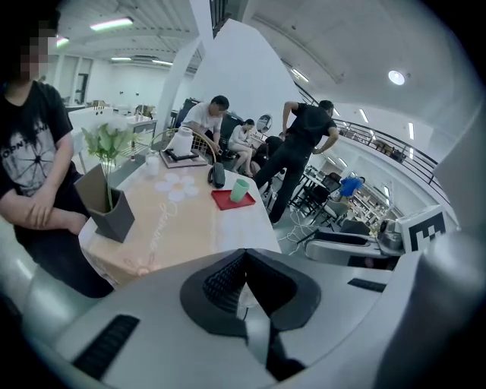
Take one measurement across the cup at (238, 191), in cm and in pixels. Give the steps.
True span ≈ 10.3 cm
Endpoints: (235, 201), (244, 179)
Apparent span = √((244 - 235)² + (201 - 179)²) = 24 px
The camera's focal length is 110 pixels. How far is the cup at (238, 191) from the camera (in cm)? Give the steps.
Depth = focal length × true span / apparent span = 110 × 10.3 / 24 = 47.2 cm
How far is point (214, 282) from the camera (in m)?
0.063
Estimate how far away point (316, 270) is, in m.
0.061
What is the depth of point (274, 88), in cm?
244.5
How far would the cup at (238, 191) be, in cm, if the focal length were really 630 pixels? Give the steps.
Depth = focal length × true span / apparent span = 630 × 10.3 / 24 = 270.4 cm
